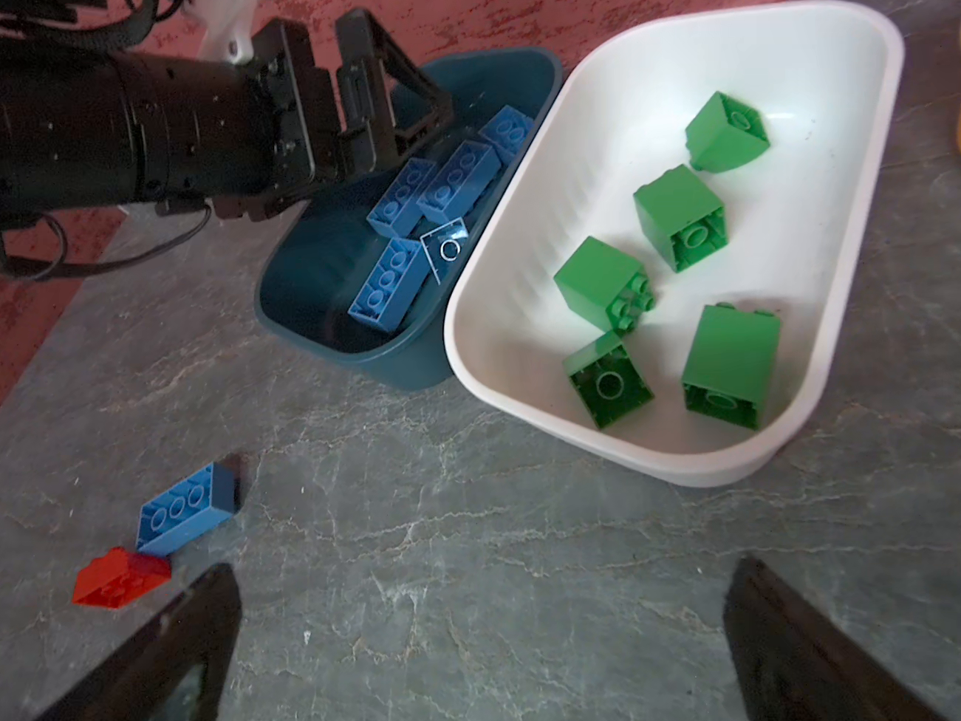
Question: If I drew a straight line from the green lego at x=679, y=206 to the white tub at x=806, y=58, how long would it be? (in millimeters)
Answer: 103 mm

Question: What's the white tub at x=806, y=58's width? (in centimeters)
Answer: 17.2 cm

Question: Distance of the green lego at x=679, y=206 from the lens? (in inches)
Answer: 10.5 in

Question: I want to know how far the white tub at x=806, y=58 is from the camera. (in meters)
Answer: 0.269 m

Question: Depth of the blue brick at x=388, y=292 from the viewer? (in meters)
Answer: 0.357 m

